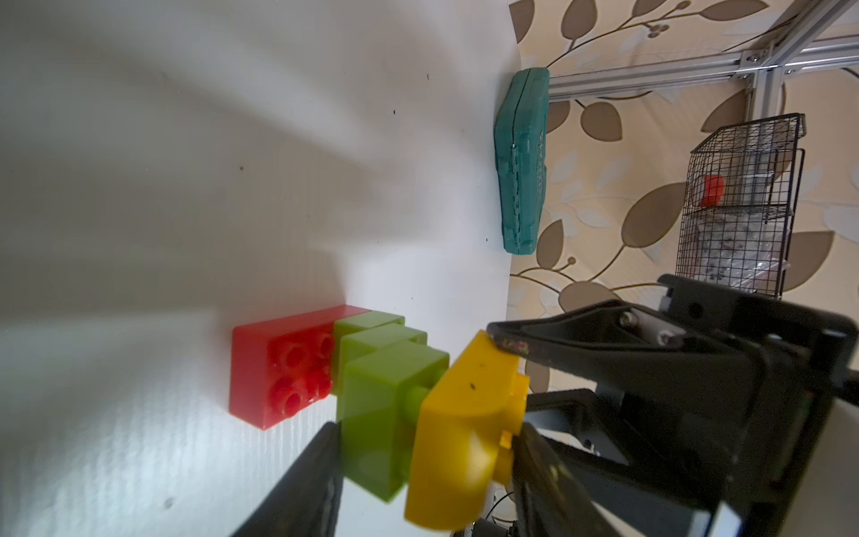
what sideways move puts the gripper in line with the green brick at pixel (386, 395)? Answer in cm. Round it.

1 cm to the left.

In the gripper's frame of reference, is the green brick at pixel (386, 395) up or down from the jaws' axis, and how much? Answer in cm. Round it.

2 cm up.

